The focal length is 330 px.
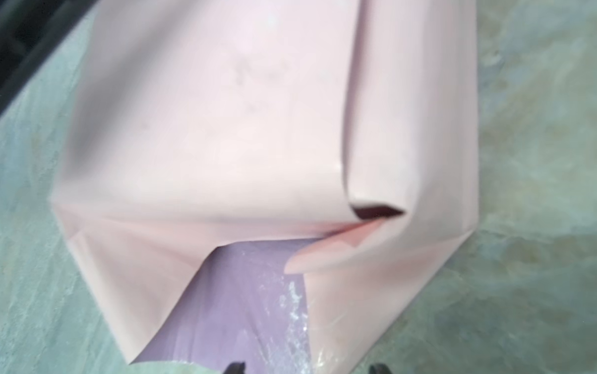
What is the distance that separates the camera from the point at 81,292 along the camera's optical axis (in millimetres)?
246

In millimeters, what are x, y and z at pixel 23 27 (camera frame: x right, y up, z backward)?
(-52, 28, -64)

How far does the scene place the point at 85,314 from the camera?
237 millimetres

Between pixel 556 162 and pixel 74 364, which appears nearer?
pixel 556 162

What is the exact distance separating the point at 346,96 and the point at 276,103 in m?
0.02

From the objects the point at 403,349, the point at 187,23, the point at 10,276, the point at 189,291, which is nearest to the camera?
the point at 187,23

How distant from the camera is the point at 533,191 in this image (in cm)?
10.9

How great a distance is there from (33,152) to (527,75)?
42.3 centimetres

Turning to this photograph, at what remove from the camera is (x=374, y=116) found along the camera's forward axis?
0.07 metres

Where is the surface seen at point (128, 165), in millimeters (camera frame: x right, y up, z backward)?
(-48, 6, -97)

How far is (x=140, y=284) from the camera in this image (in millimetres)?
147

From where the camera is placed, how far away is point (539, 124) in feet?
0.37

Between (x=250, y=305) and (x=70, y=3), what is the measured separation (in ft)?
0.42

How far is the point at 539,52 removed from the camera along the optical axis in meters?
0.12

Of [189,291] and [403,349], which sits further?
[189,291]

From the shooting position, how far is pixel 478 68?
0.13 meters

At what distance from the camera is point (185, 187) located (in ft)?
0.28

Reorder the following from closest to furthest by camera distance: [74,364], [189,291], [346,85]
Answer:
1. [346,85]
2. [189,291]
3. [74,364]

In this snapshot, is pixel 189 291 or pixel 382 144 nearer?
pixel 382 144

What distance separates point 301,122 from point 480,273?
8.5 cm

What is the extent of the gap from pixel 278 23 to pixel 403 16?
0.03 m

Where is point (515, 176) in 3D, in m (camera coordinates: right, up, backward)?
(0.075, 0.003, -0.112)

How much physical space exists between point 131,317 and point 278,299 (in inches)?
2.49
